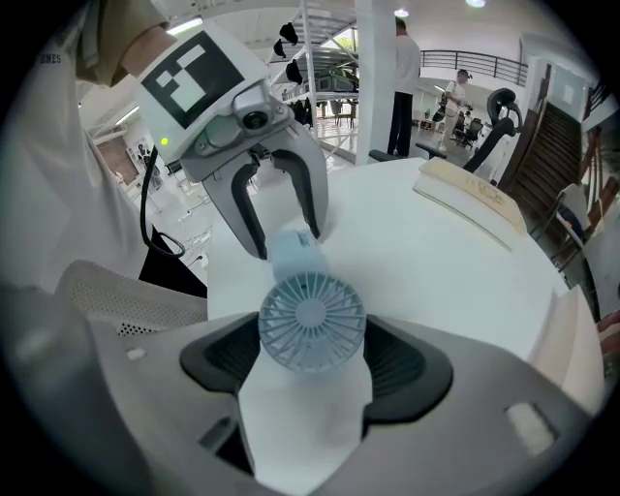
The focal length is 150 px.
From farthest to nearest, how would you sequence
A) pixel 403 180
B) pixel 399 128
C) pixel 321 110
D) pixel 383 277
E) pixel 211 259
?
pixel 321 110 > pixel 399 128 > pixel 403 180 > pixel 211 259 > pixel 383 277

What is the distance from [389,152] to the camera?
4.543ft

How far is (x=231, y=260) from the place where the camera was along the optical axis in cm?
17.2

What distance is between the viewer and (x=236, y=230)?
0.431 ft

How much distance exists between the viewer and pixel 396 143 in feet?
4.575

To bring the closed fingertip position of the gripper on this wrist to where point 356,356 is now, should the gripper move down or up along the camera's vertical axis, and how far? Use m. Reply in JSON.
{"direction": "down", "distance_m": 0.045}

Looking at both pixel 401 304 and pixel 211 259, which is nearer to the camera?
pixel 401 304

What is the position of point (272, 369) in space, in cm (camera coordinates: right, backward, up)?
(-3.5, -9.7, -10.6)

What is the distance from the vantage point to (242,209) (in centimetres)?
13.0

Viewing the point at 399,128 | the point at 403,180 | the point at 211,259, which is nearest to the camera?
the point at 211,259

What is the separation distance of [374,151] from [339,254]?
69.3 centimetres

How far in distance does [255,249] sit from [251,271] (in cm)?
3.5

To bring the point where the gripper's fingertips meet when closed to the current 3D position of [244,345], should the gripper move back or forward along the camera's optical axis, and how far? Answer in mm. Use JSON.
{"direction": "back", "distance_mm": 44}

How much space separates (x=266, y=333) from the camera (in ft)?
0.243

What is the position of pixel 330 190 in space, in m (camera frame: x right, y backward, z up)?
(0.030, -0.254, 0.096)

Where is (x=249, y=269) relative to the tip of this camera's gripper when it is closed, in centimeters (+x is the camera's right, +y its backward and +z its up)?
(-6.9, -5.5, 2.2)

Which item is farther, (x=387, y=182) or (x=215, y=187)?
(x=387, y=182)

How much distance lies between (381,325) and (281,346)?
0.183ft

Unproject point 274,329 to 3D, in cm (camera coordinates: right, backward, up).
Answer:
(-2.3, -7.5, -5.0)

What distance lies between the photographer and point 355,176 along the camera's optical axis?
0.931ft

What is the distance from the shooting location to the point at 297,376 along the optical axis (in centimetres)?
9.2

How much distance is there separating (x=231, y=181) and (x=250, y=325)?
114 mm

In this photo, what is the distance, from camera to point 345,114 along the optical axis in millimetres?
2743

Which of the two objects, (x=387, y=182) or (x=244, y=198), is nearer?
(x=244, y=198)

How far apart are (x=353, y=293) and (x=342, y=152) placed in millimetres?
2242

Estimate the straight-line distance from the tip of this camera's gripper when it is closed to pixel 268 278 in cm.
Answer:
6.5

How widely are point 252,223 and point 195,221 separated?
1843mm
